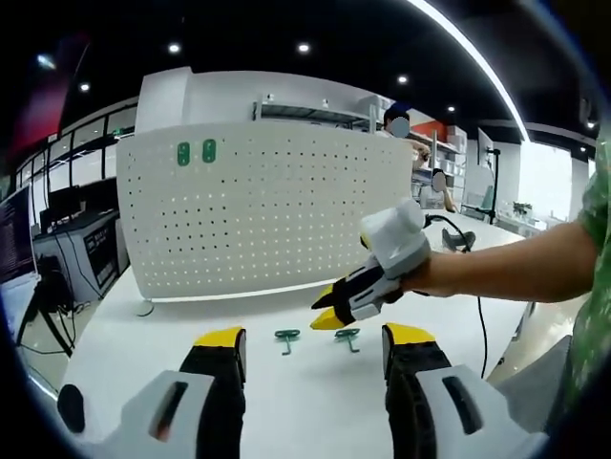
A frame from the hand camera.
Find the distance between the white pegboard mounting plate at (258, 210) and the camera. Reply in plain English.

The camera is 38.7 centimeters from the white pegboard mounting plate at (258, 210).

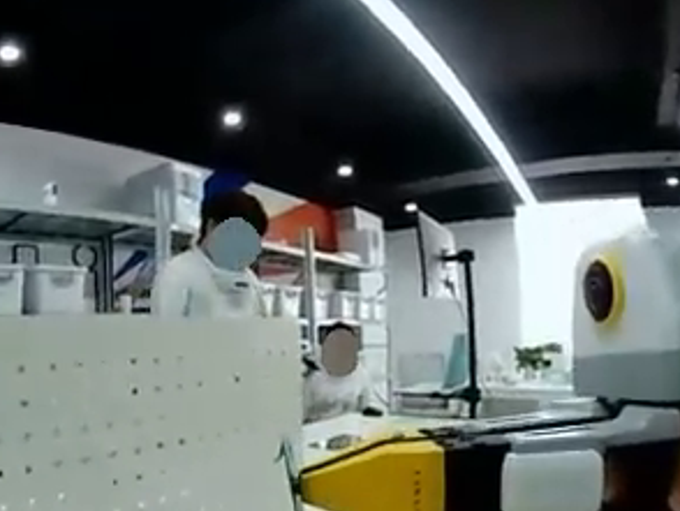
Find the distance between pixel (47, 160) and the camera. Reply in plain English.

The camera is 273.1 centimeters from pixel (47, 160).

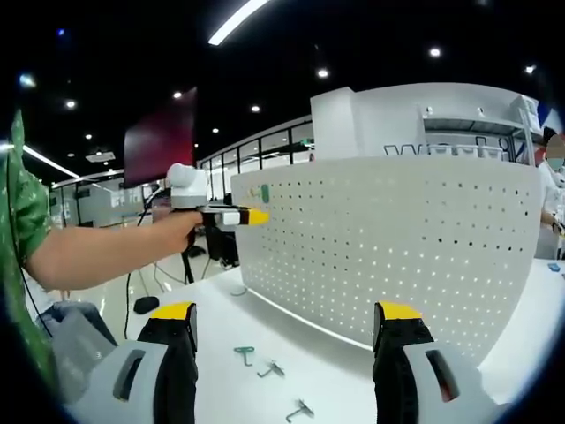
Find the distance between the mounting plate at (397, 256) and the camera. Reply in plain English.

The camera is 24.4 centimeters from the mounting plate at (397, 256).

